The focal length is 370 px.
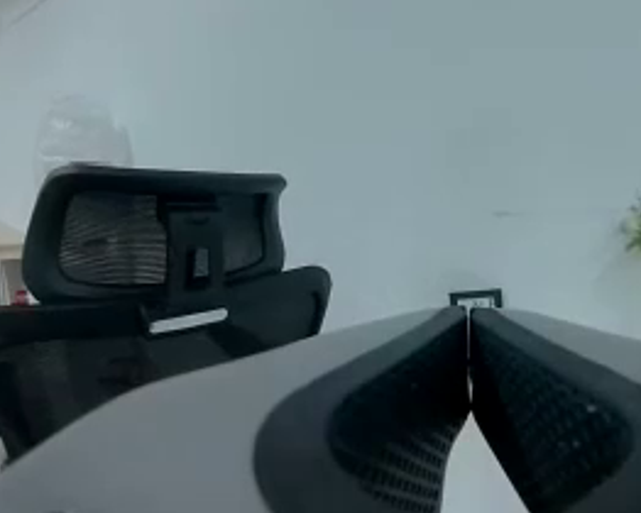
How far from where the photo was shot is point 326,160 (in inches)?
36.27

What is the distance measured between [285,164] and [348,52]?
0.34 metres

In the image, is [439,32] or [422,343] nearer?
[422,343]

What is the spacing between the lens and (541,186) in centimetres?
65.2

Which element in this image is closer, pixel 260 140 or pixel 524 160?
pixel 524 160

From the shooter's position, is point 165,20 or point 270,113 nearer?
point 270,113

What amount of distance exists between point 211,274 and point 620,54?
0.82 meters

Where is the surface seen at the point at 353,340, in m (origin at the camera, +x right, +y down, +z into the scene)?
(0.008, 0.022, 0.104)

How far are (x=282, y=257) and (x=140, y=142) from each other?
3.395 ft

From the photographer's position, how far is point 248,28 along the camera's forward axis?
1.02 metres

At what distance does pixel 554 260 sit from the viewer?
668 mm

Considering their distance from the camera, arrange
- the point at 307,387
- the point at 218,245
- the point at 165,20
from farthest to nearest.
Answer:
the point at 165,20 > the point at 218,245 > the point at 307,387

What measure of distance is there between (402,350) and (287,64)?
40.04 inches

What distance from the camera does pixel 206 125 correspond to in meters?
1.15

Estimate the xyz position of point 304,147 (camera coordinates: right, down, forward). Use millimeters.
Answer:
(-49, -272, 953)

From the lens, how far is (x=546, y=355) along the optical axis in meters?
0.08

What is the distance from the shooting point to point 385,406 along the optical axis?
8.8 cm

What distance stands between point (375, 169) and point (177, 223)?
0.54 m

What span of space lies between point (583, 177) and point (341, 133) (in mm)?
577

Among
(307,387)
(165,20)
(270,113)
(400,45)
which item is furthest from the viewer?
(165,20)

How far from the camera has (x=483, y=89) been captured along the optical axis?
67.8 cm

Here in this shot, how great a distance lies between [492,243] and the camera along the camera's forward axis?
73.2 cm

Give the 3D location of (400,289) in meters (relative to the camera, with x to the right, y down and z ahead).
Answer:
(0.176, 0.080, 0.868)
